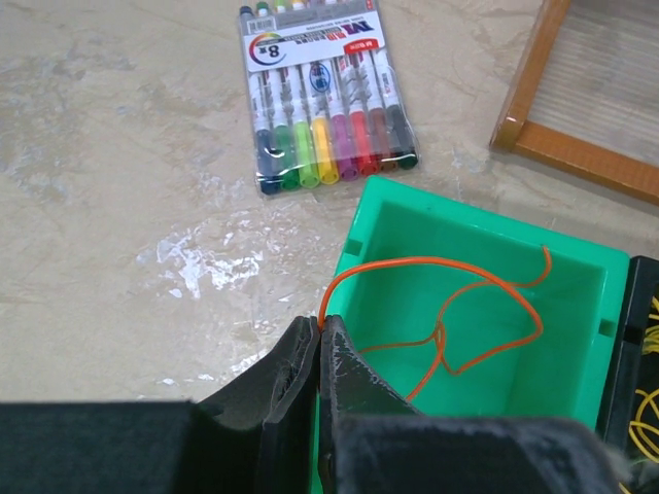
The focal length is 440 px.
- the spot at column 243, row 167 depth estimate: 29.4 cm
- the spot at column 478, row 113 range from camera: 29.2 cm
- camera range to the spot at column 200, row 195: 29.2 cm
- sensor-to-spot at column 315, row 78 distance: 29.2 cm
